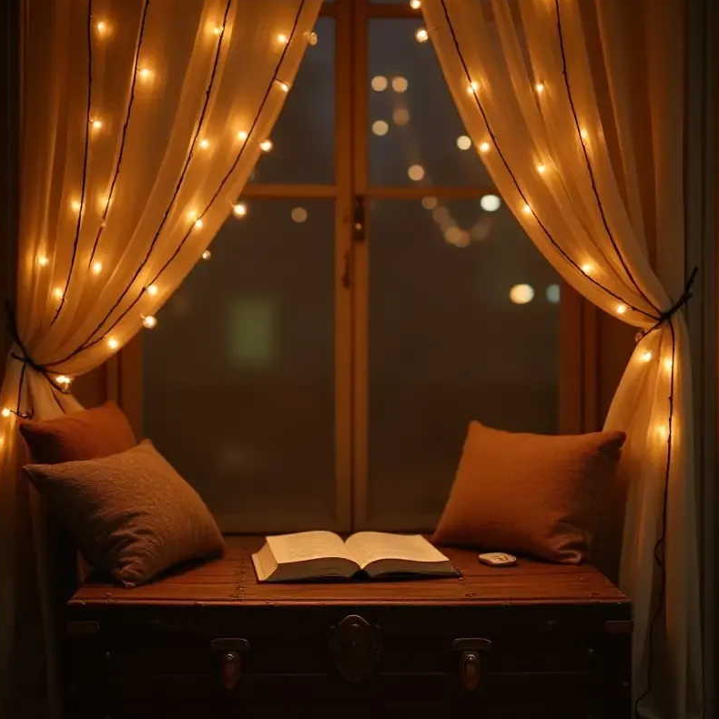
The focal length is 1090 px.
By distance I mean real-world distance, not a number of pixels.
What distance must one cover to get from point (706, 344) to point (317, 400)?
44.8 inches

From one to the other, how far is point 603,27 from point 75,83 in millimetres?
1355

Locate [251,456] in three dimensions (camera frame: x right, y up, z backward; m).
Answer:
(-0.33, -0.30, -3.32)

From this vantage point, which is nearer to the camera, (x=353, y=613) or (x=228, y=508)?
(x=353, y=613)

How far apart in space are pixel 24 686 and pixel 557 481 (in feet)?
4.67

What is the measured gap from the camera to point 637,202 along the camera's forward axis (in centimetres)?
279

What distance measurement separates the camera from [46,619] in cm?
267

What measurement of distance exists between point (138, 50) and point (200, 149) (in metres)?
0.30

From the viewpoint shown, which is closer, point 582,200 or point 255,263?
point 582,200

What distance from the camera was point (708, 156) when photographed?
9.35 feet

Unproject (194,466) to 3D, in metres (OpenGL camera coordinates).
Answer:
(-0.50, -0.33, -3.32)

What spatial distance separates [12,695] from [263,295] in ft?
4.33

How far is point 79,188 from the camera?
2.76 m

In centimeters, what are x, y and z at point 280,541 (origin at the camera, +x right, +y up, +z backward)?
(-20, -47, -282)

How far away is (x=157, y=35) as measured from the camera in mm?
2775

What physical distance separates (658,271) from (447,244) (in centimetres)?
72

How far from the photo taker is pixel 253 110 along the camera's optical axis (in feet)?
9.07

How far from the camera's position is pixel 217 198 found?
9.14ft

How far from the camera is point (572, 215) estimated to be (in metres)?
2.80

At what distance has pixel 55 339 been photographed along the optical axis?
9.08 ft

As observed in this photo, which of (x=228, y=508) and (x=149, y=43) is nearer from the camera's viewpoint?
(x=149, y=43)
